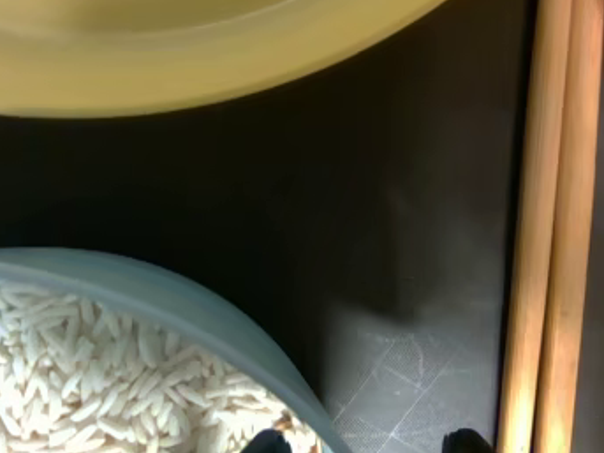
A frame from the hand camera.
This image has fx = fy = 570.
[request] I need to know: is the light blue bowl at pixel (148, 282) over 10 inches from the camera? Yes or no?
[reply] no
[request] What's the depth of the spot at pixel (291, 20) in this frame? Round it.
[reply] 4 inches or so.
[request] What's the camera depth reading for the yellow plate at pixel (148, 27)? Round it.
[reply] Looks like 4 inches.
